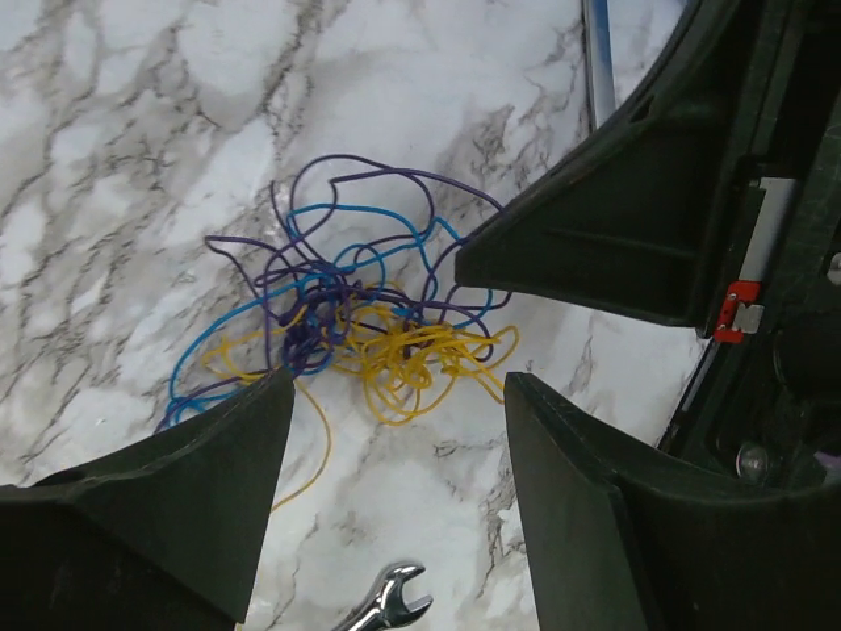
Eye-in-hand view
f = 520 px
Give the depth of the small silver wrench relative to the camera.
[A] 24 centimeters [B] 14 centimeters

[A]

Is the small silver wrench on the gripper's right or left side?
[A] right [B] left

[B]

